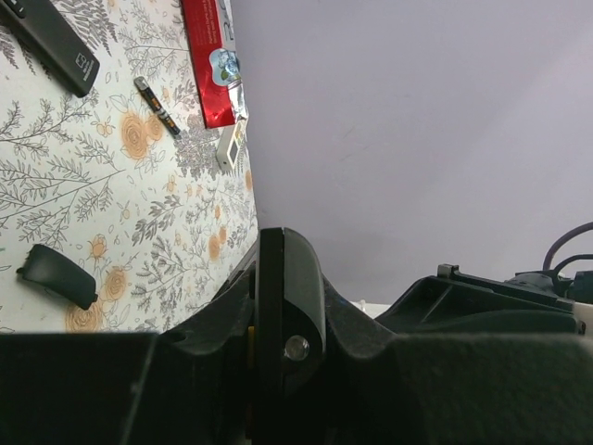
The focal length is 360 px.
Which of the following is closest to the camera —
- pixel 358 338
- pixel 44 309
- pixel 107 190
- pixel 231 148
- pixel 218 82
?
pixel 358 338

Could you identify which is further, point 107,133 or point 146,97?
point 146,97

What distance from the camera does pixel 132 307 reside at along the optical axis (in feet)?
1.10

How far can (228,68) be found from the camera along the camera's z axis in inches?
19.53

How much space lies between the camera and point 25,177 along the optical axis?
0.764 ft

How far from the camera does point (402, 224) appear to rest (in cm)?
76.2

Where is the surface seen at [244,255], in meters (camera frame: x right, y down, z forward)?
(-0.082, 0.054, 0.664)

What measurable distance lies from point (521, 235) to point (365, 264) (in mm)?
318

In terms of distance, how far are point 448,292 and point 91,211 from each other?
0.28 metres

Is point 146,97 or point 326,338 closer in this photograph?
point 326,338

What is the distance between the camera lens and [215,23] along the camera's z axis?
0.46 meters

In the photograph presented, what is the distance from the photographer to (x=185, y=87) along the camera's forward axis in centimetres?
46.1

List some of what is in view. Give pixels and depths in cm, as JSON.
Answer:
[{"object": "red packet", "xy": [205, 65], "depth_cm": 48.0}]

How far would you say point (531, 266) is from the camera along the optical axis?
29.31 inches

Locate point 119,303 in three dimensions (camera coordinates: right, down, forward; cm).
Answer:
(-15.0, 6.9, 32.0)

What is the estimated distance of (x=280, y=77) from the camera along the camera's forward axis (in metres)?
0.71

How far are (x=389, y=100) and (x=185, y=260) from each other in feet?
1.60

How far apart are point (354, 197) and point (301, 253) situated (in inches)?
27.07
